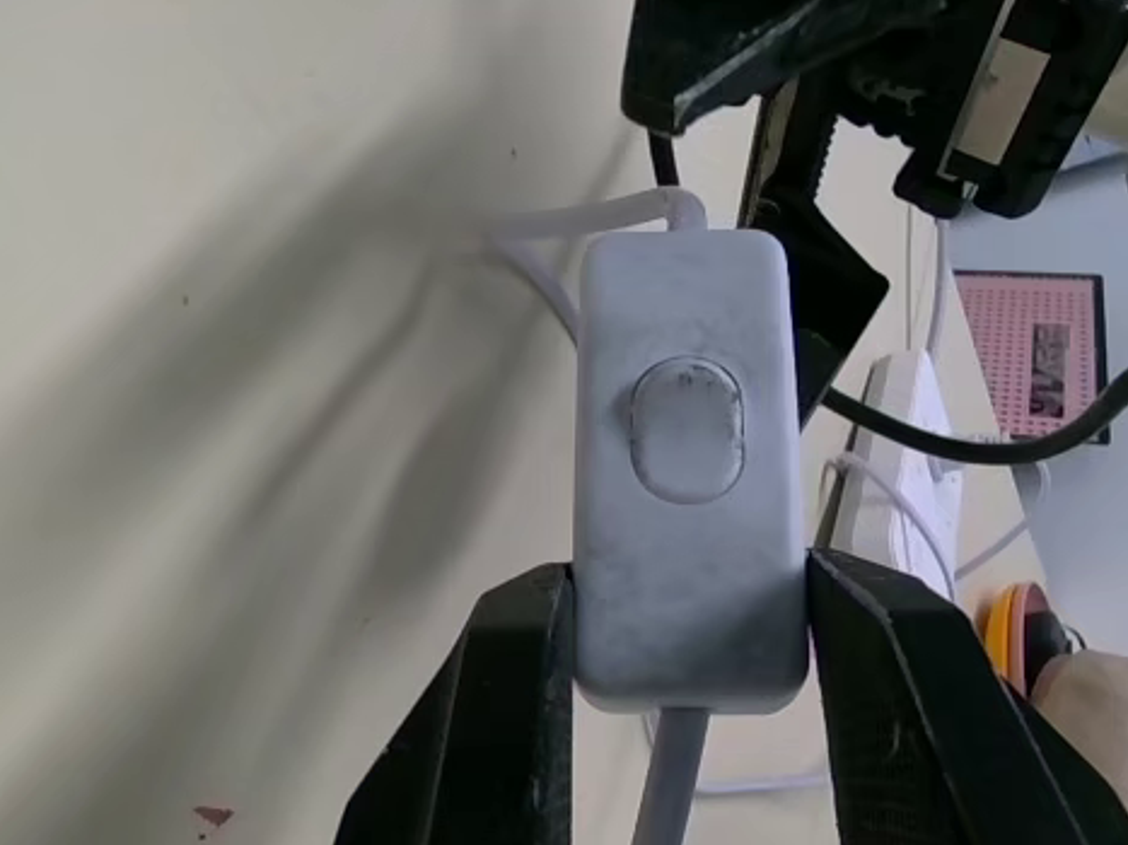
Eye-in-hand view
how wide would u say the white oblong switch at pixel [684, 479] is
Approximately 11 mm.
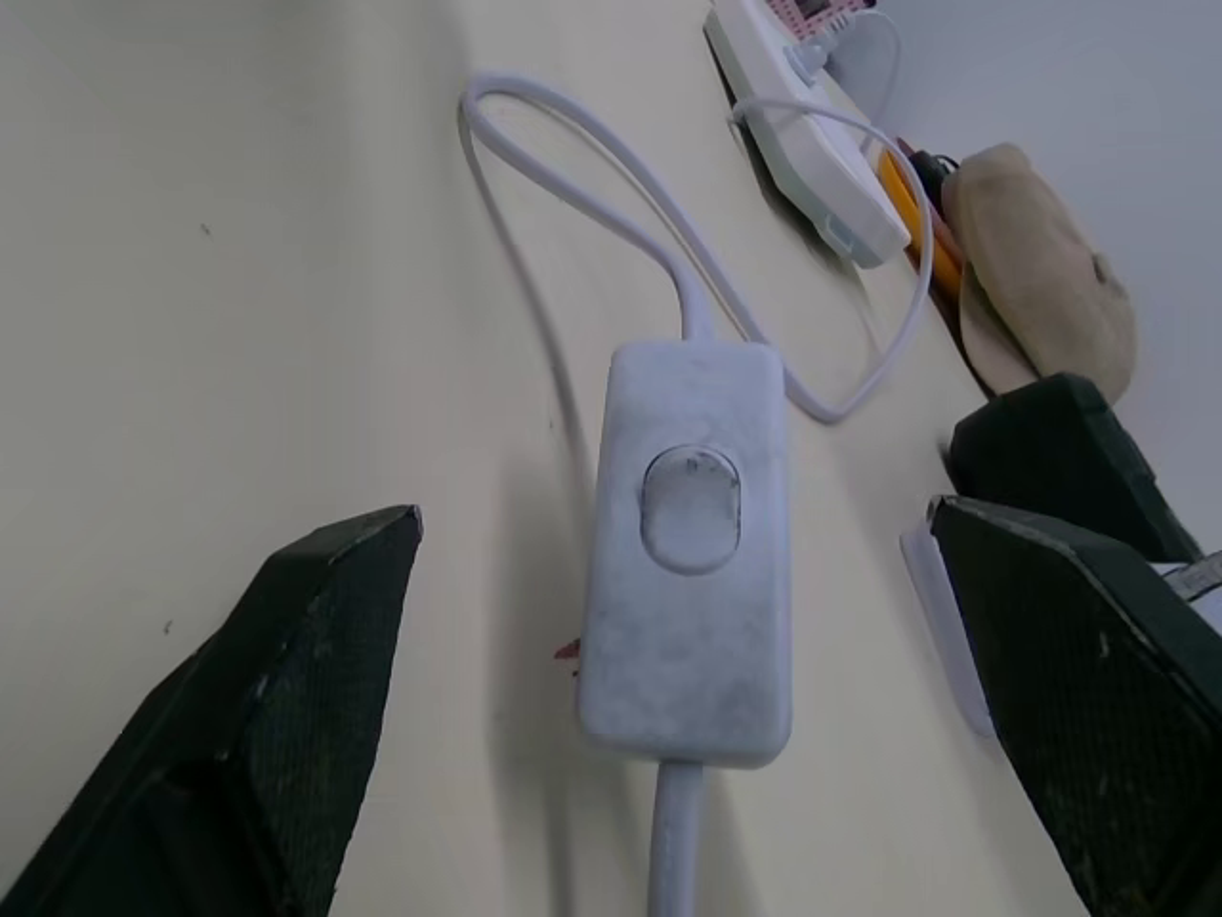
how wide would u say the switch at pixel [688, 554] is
Approximately 13 mm.
